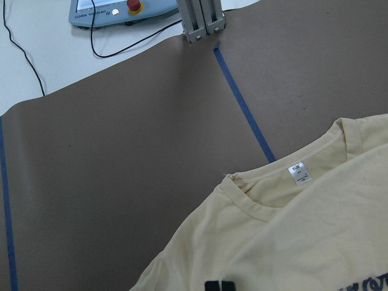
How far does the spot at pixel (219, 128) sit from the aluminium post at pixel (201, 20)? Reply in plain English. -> The aluminium post at pixel (201, 20) and the spot at pixel (219, 128) are 17.4cm apart.
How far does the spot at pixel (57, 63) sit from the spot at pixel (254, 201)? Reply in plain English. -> The spot at pixel (254, 201) and the spot at pixel (57, 63) are 56.2cm apart.
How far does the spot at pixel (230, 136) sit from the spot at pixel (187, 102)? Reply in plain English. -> The spot at pixel (187, 102) and the spot at pixel (230, 136) are 8.9cm apart.
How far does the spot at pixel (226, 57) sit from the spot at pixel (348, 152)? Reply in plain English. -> The spot at pixel (348, 152) and the spot at pixel (226, 57) are 22.9cm apart.
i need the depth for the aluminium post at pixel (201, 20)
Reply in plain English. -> The camera sees the aluminium post at pixel (201, 20) at a depth of 44.5cm.
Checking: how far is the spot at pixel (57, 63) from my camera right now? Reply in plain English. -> Along the camera's viewing axis, the spot at pixel (57, 63) is 66.9cm out.
